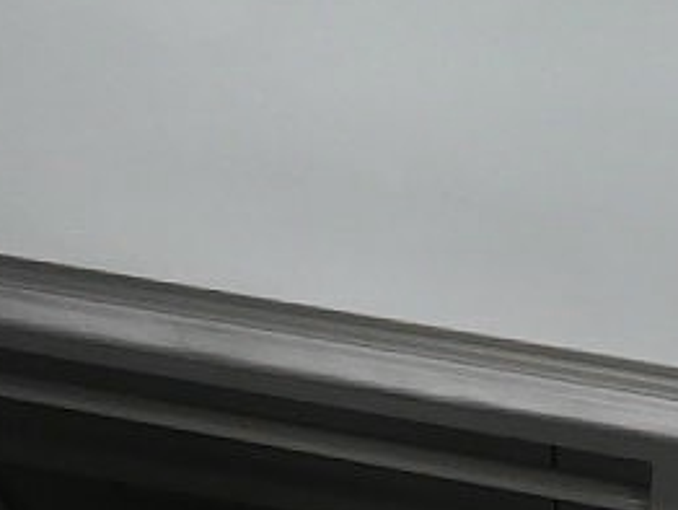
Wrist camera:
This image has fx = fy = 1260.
> I'd like the distance from the camera to the surface at (x=474, y=355).
312mm
> The surface at (x=394, y=218) — depth?
308mm
> How much distance separates the camera from the surface at (x=436, y=358)?
315mm
> Depth to the surface at (x=663, y=255), please.
286mm
> If you measured straight from the surface at (x=663, y=255) to the surface at (x=394, y=218) with a ruler, what would you get?
66mm
> Estimate the camera's range to the surface at (x=278, y=174).
316mm
